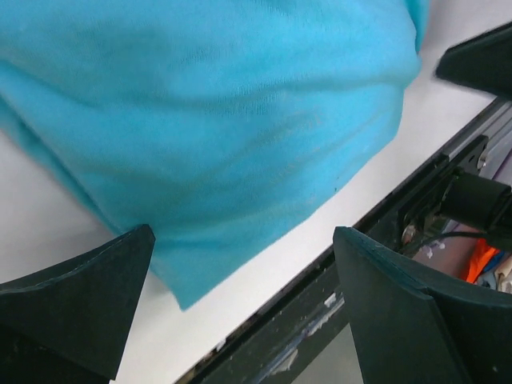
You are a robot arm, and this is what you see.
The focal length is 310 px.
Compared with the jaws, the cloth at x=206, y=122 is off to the left.
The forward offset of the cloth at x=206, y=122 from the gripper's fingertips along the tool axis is 1 in.
